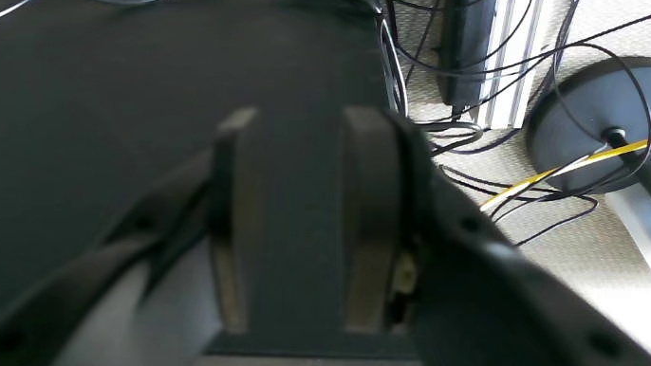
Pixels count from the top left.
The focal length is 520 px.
Tell me how far into the scene point (142, 49) sits, measured from the camera.
[1] 22.3 cm
[2] 106.0 cm
[3] 48.6 cm
Answer: [3] 48.6 cm
Which is nearer to us in this shot, point (46, 59) or point (9, 331)?
[1] point (9, 331)
[2] point (46, 59)
Answer: [1] point (9, 331)
I'd like the distance from the camera to point (125, 69).
[1] 426.5 cm
[2] 45.6 cm
[3] 202.4 cm
[4] 96.0 cm
Answer: [2] 45.6 cm
the camera and point (546, 286) less than 3 cm apart?
[1] Yes
[2] No
Answer: [2] No
Which of point (635, 28) or point (128, 82) is the shorter distance from the camera?
[1] point (128, 82)
[2] point (635, 28)
Answer: [1] point (128, 82)
I'd like to know the distance between point (125, 69) and point (635, 28).
[1] 33.9 cm
[2] 62.0 cm
Answer: [2] 62.0 cm
